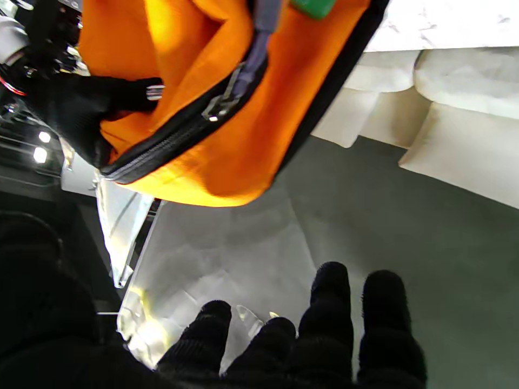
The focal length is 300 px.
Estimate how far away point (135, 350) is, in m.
1.15
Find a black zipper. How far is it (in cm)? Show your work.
Pixel: (187, 128)
Edges: (179, 110), (200, 140)
Span in the image = √((200 - 179)² + (140 - 110)²) = 37 px
Actual span ≈ 1.6 cm
Distance from the camera = focal length × actual span / span in the image = 300 × 1.6 / 37 = 13.0 cm
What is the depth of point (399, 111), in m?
0.66
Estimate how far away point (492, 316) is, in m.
0.46
